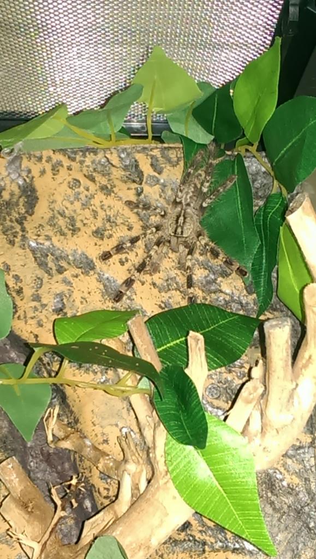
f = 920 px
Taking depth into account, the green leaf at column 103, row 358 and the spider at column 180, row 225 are 201 mm apart.
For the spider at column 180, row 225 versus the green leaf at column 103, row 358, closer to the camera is the green leaf.
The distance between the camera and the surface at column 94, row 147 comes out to 784 mm.
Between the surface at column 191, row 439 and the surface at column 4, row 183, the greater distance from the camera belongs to the surface at column 4, row 183.
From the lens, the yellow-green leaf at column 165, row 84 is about 753 mm away.
